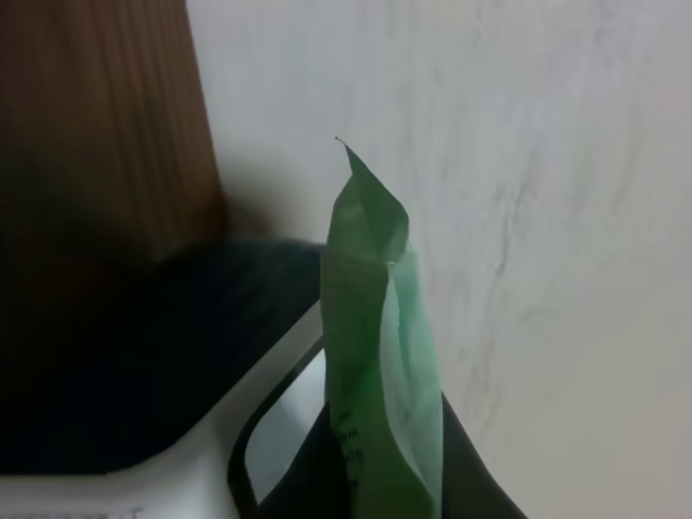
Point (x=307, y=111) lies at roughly 20 cm from the camera.
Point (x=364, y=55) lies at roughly 18 cm from the camera.
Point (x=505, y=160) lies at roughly 19 cm from the camera.
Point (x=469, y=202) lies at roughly 21 cm from the camera.
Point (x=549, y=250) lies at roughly 21 cm from the camera.
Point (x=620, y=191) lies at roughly 19 cm from the camera.
